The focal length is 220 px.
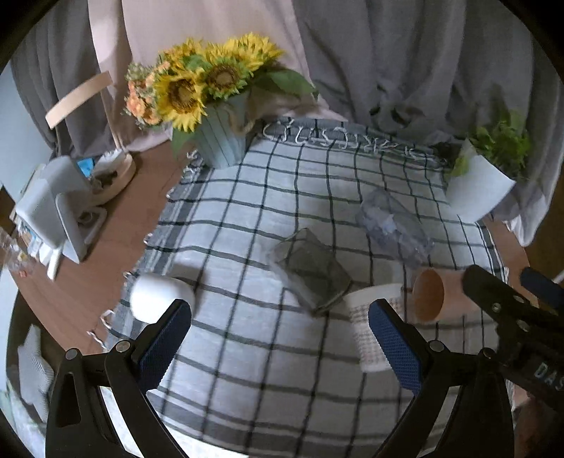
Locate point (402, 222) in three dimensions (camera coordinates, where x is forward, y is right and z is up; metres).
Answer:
(0.266, 0.170, 0.024)

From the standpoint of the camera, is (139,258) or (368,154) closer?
(139,258)

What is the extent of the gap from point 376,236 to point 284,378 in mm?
238

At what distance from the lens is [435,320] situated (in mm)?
203

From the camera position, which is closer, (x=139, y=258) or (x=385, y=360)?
(x=385, y=360)

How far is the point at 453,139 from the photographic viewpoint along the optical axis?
37.9 cm

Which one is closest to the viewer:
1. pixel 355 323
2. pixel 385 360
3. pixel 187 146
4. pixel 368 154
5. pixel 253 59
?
pixel 385 360

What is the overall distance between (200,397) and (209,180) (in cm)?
37.5

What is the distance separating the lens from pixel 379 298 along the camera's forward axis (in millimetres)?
205

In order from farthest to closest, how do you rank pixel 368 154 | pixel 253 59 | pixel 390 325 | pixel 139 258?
pixel 368 154
pixel 139 258
pixel 253 59
pixel 390 325

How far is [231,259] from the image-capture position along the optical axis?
0.308 m

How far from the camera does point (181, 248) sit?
31.8cm

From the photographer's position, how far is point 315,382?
8.40 inches

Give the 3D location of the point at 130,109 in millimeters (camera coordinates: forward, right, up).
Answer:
(224, -224, 196)

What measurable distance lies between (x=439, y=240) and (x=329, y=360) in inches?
11.28

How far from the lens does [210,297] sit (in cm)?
27.6

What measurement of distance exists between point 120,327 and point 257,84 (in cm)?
50.4

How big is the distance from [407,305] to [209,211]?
350 millimetres

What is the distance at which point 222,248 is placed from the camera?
0.317m

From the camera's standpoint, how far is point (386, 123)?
1.344ft

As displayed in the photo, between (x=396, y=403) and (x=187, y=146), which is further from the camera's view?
(x=187, y=146)

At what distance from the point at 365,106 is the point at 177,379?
0.594m

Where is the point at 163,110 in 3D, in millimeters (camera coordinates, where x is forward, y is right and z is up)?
(236, -166, 183)
